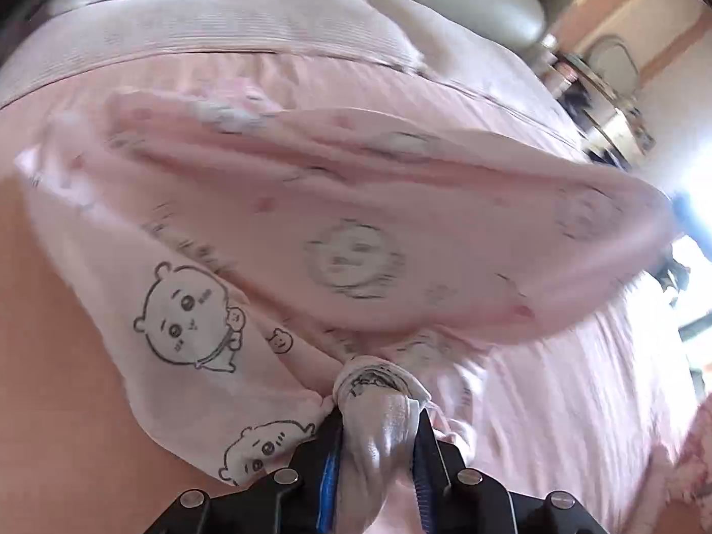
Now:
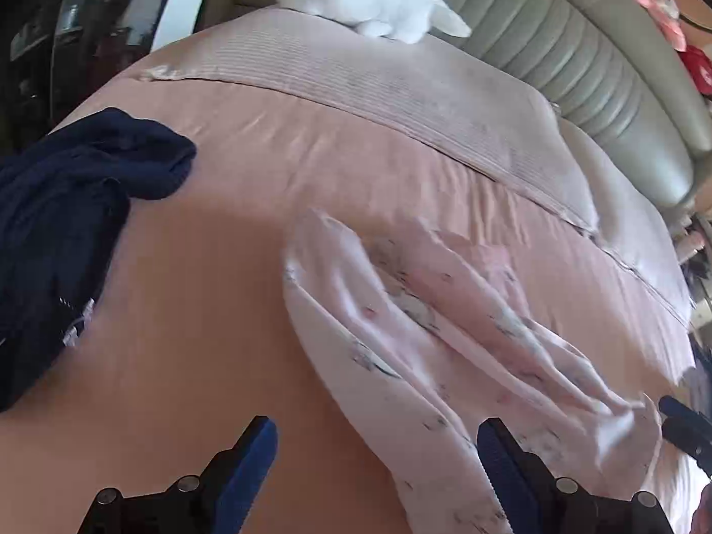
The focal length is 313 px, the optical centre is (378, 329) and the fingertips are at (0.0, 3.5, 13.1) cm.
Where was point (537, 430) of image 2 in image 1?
[334, 227]
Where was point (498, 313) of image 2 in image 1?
[226, 118]
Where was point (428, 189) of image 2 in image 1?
[187, 82]
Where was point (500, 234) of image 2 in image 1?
[283, 90]
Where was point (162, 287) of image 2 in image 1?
out of view
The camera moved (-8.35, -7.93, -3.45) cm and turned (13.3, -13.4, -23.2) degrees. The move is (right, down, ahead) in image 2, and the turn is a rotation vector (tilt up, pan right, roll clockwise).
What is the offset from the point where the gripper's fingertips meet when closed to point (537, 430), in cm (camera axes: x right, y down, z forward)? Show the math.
Match in image 1: (334, 227)
Lens distortion: too large to triangulate
Depth by eye ≈ 19.2 cm
Right of the camera ≈ 11.2 cm
Down from the camera ≈ 7.1 cm
From the fingertips = (right, down, depth) − fingertips = (11.2, 7.1, 19.2) − (0.0, 3.5, 13.1) = (11.2, 3.6, 6.1) cm
Between the fingers? no
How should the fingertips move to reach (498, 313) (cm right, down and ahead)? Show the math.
Match in image 1: (226, 118)
Lens distortion: too large to triangulate
Depth by eye ≈ 19.0 cm
Right of the camera ≈ 7.7 cm
Down from the camera ≈ -1.0 cm
From the fingertips = (right, down, depth) − fingertips = (7.7, -1.0, 19.0) − (0.0, 3.5, 13.1) = (7.7, -4.5, 5.9) cm
Between the fingers? no
